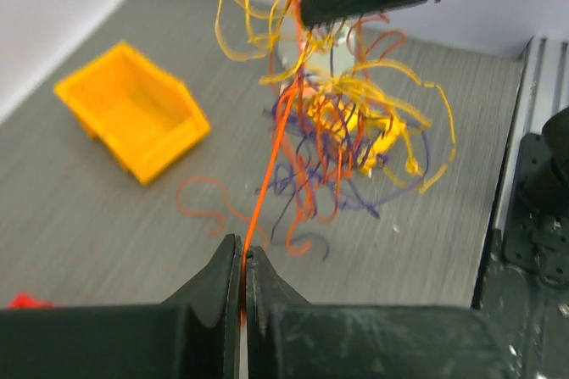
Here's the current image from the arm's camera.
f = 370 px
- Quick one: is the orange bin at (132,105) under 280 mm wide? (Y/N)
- Y.
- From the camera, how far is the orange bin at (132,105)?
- 22.3 in.
